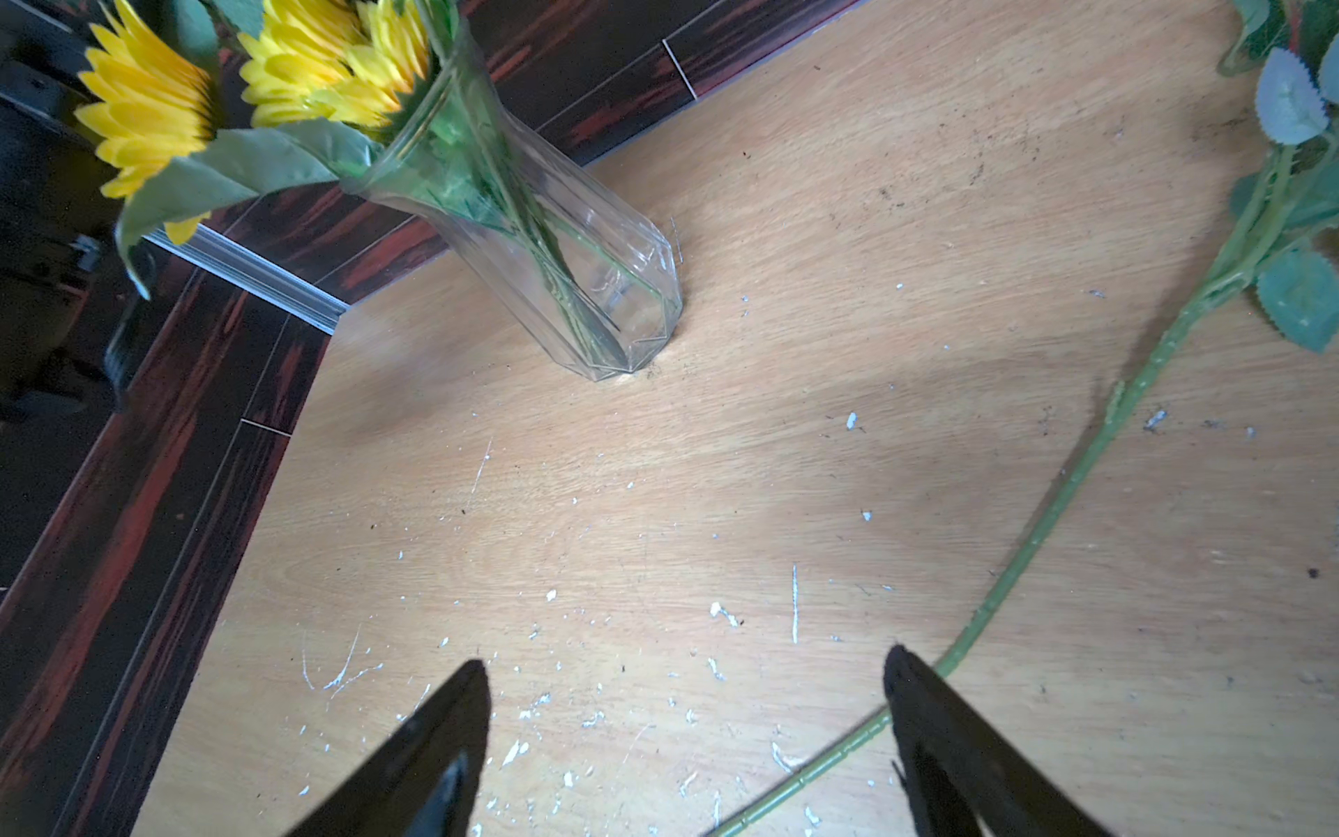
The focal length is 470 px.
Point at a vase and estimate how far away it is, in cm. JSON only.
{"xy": [565, 251], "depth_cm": 27.4}
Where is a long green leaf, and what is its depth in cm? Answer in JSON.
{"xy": [258, 161], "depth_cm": 18.6}
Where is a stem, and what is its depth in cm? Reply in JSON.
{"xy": [1224, 283], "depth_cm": 17.3}
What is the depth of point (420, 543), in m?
0.40
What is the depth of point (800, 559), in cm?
22.5
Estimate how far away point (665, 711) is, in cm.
23.3
